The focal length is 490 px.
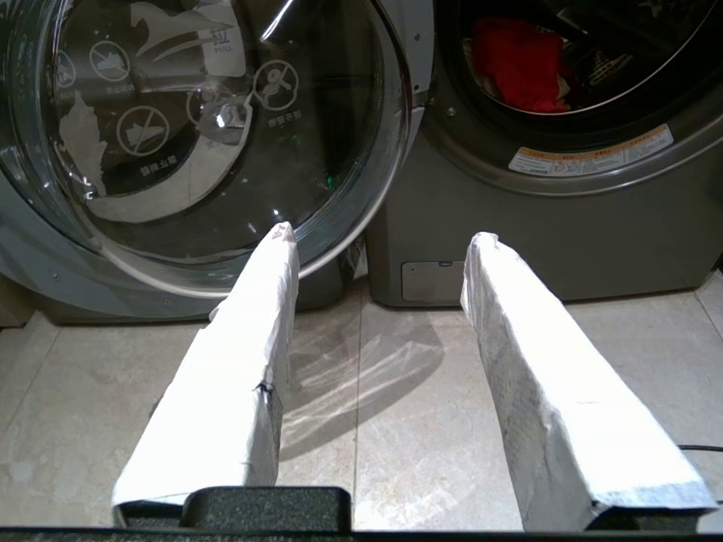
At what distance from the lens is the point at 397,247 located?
87.2 centimetres

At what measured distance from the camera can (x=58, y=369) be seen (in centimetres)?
96.6

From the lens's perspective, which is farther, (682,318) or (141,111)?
(682,318)

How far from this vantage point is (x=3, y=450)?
2.806ft

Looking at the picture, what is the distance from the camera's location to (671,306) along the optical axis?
3.180 feet

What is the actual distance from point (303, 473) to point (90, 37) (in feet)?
2.19

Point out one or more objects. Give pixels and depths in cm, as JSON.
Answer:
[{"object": "tiled floor", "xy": [382, 421], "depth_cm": 84.4}]

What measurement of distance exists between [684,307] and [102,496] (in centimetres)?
110.2

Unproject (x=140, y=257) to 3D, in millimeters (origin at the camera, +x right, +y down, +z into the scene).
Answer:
(-219, -14, 475)

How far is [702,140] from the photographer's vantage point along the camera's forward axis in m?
0.74

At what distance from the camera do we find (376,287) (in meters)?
0.97

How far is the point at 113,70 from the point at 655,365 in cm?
93.6

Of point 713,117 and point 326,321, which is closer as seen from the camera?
point 713,117

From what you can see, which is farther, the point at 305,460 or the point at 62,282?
the point at 305,460

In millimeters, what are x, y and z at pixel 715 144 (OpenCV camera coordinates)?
(515, -185, 738)

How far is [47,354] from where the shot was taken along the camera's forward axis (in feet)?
3.27

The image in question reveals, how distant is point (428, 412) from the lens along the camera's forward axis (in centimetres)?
85.0

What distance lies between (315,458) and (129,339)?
0.49 metres
